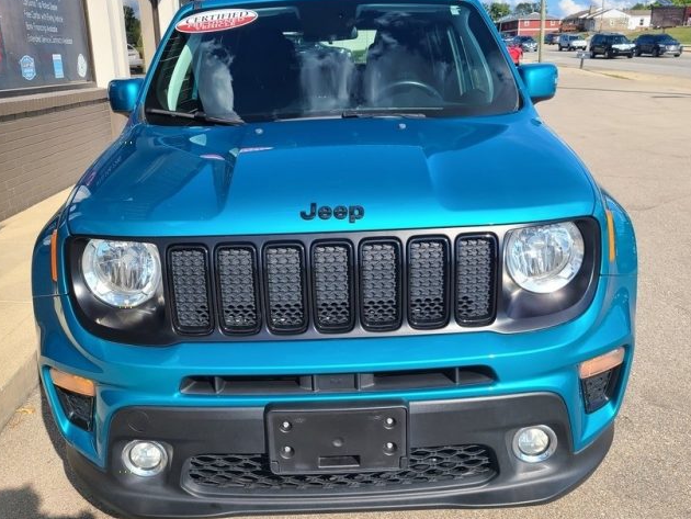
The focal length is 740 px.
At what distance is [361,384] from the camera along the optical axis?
2.13 meters

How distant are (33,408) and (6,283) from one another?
161cm

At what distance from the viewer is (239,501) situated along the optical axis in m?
2.20

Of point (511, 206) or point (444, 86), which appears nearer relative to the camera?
point (511, 206)

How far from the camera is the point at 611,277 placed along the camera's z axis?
7.53 feet

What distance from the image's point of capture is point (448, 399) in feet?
6.91

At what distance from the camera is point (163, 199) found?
7.40 feet

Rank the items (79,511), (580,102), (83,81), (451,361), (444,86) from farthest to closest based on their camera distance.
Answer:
(580,102), (83,81), (444,86), (79,511), (451,361)

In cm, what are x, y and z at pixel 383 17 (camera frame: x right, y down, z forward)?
(19, -120, 363)

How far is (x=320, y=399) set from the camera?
2098mm

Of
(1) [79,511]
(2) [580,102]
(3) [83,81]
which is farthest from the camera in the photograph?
(2) [580,102]

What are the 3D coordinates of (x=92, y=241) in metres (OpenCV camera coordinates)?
(-0.77, -0.05, 2.23)

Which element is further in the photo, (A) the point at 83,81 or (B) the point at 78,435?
(A) the point at 83,81

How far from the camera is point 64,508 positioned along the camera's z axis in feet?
9.30

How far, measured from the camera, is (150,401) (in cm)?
212

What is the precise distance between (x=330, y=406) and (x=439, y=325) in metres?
0.40

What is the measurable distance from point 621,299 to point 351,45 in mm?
1822

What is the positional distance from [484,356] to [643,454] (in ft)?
4.60

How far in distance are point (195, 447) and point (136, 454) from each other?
0.24 metres

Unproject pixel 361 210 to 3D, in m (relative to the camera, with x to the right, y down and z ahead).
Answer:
(0.05, -0.14, 2.14)

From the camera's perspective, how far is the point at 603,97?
20594 mm

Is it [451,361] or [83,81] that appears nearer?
[451,361]

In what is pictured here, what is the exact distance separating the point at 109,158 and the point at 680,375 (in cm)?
298
